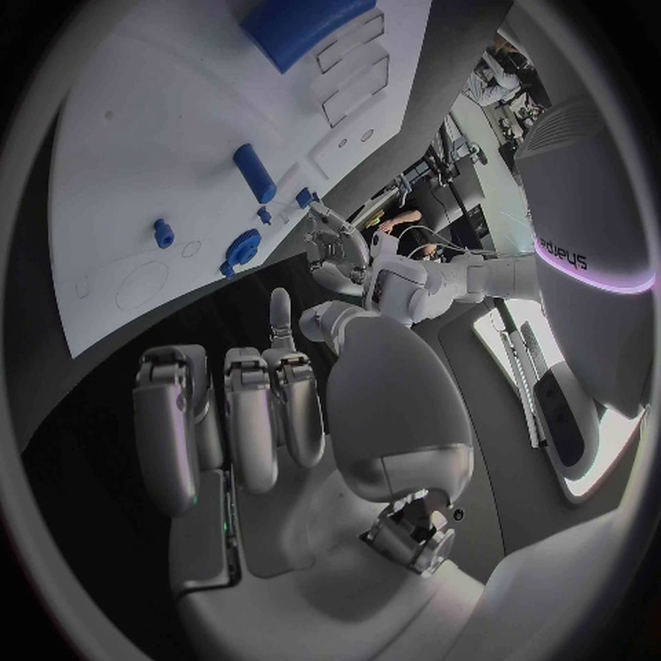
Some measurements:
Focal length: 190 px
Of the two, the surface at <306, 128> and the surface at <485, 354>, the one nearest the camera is the surface at <306, 128>.
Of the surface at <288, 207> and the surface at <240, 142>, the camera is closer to the surface at <240, 142>.
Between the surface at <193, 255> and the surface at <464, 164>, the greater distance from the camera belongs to the surface at <464, 164>.
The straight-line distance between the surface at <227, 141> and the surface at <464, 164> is 188 cm.
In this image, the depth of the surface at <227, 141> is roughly 9 cm.
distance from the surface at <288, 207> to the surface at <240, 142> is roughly 19 cm
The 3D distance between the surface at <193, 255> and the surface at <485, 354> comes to 275 cm.
